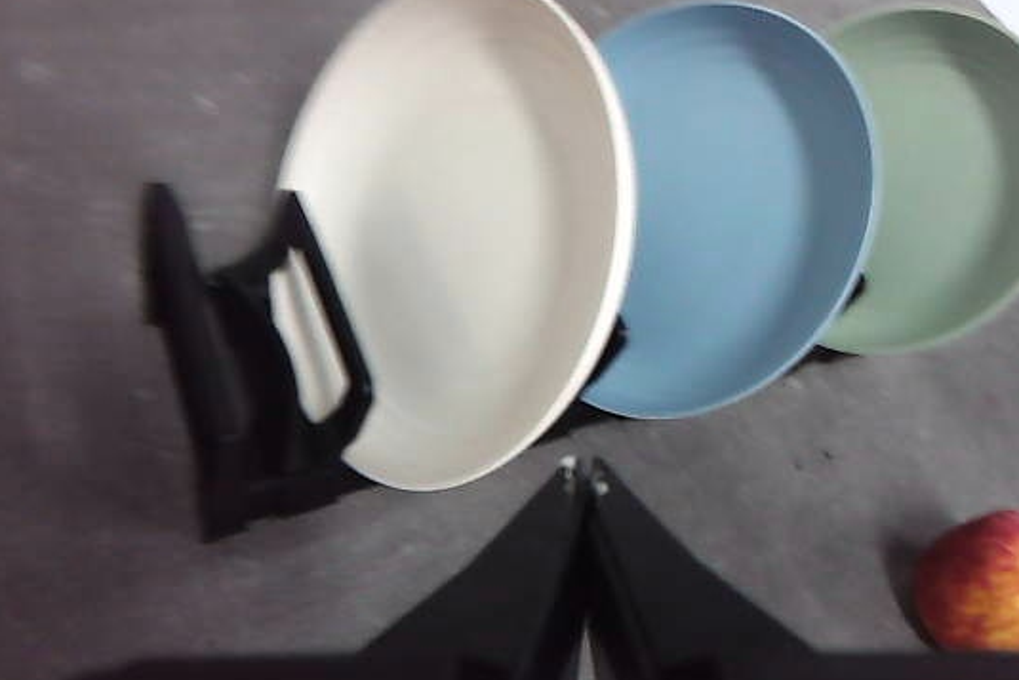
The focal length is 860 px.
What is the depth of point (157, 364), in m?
0.380
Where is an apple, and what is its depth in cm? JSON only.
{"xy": [999, 583], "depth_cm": 39.8}
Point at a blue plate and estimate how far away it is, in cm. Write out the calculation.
Pixel: (753, 141)
Endpoints: (724, 405), (743, 4)
Size in the image = sqrt((743 - 724)^2 + (405 - 4)^2) = 401 px
Real size: about 18.6 cm
Distance from the camera = focal length * real size / size in the image = 860 * 18.6 / 401 = 39.9 cm
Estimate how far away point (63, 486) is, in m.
0.336
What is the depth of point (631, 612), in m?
0.086
